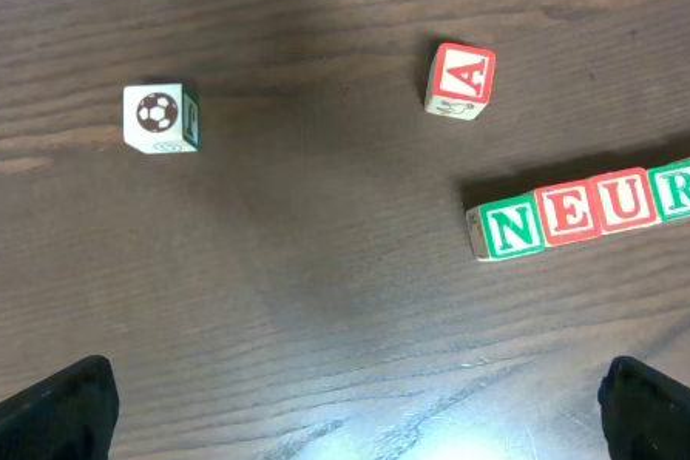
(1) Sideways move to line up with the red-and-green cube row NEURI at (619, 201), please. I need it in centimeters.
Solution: Should be 13.7 centimeters right.
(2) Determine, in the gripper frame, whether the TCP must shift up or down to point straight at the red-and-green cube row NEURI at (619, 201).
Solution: The gripper should go down.
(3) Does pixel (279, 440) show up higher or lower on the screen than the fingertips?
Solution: In the picture, pixel (279, 440) appears lower than the fingertips.
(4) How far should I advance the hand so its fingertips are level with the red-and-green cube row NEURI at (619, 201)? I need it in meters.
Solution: 0.163 meters along the approach axis.
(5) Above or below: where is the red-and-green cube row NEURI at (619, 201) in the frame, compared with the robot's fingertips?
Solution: In the frame, the red-and-green cube row NEURI at (619, 201) is above the robot's fingertips.
